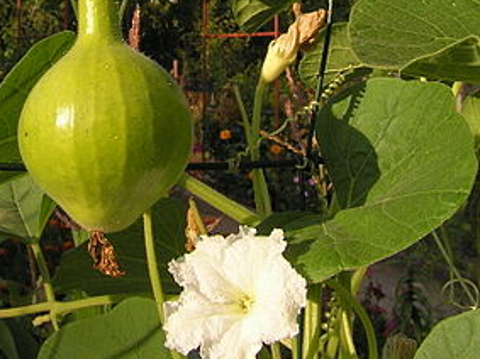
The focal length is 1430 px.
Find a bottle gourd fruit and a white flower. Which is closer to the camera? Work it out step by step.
Bottle gourd fruit: at (100, 82), depth: about 82.7 cm
White flower: at (234, 300), depth: about 93.4 cm
Comparison: 82.7 < 93.4
Answer: bottle gourd fruit
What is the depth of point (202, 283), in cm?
92.8
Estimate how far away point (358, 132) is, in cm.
100.7
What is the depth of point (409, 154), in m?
0.963
